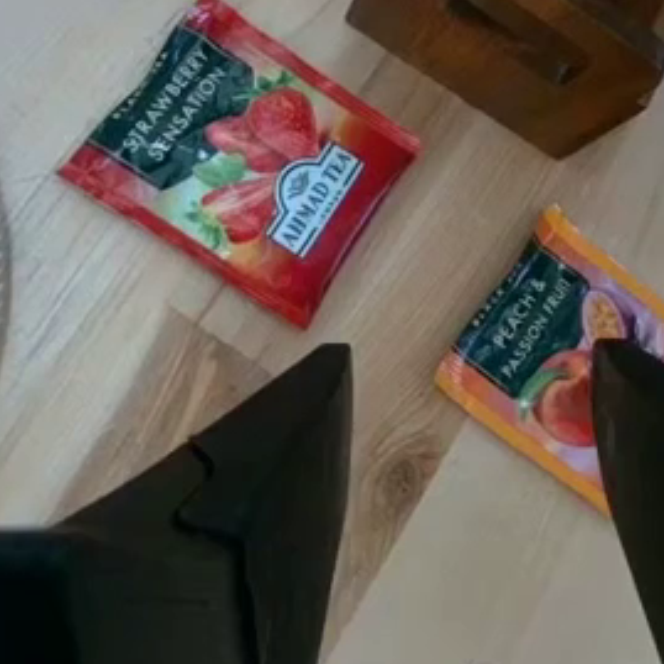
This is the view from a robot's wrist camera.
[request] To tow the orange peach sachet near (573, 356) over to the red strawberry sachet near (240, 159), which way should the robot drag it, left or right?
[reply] left
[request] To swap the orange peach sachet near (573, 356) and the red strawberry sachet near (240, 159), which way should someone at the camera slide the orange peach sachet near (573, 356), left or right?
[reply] left
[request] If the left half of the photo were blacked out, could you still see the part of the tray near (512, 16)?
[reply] yes
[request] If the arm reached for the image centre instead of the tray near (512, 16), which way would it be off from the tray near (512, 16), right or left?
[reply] left
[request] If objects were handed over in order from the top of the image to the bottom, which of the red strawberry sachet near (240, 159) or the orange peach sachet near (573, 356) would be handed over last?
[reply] the orange peach sachet
